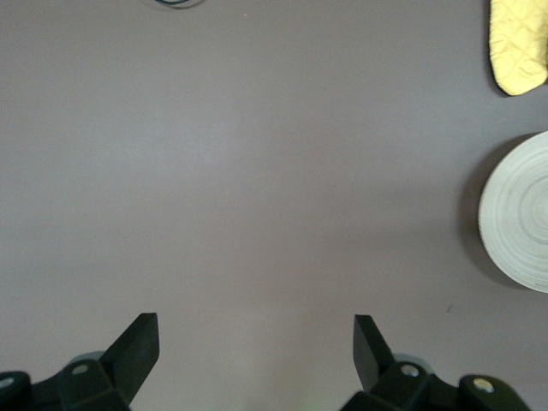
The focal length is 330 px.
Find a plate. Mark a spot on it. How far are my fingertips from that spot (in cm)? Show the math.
Where the fingertips would meet: at (255, 334), depth ≈ 16.4 cm
Plate: at (515, 196), depth ≈ 60.3 cm
Forward = object depth − fingertip depth = 60.3 − 16.4 = 43.9 cm
Right of the fingertips ≈ 44.8 cm
Down from the fingertips ≈ -8.6 cm
Total distance = √(forward² + right² + down²) = √(43.9² + 44.8² + (-8.6)²) = 63.3 cm
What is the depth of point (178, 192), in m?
0.64
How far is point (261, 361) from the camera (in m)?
0.69
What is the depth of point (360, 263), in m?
0.65
